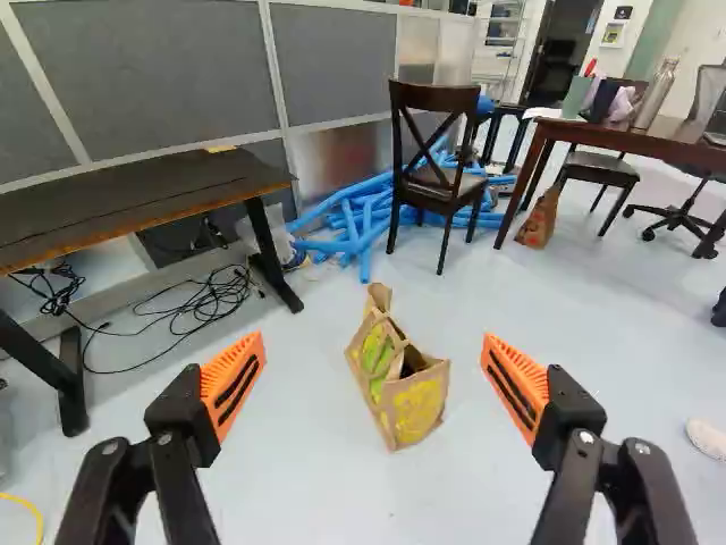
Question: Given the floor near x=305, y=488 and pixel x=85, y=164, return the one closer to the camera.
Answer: the floor near x=305, y=488

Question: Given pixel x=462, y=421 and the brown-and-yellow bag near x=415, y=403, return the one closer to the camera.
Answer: the brown-and-yellow bag near x=415, y=403

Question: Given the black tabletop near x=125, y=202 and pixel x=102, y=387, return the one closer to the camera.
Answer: the black tabletop near x=125, y=202

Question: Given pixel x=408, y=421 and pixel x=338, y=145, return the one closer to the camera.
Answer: pixel x=408, y=421

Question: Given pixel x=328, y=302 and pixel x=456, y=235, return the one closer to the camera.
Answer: pixel x=328, y=302

